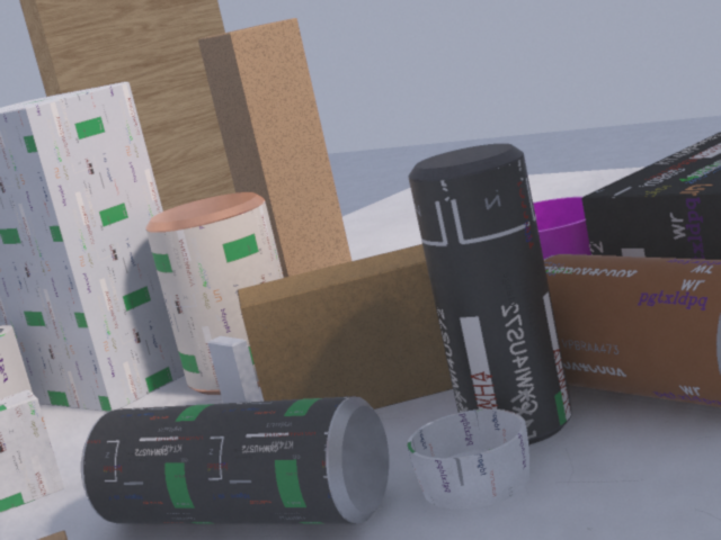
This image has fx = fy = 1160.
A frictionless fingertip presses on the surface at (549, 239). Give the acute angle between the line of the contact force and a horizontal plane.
0°
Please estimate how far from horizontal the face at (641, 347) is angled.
83°
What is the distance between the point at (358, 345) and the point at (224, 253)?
114 millimetres
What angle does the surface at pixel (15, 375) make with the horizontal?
90°
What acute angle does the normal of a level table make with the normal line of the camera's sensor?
77°
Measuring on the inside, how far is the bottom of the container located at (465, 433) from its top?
18 millimetres
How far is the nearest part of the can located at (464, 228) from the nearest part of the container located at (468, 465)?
6 millimetres
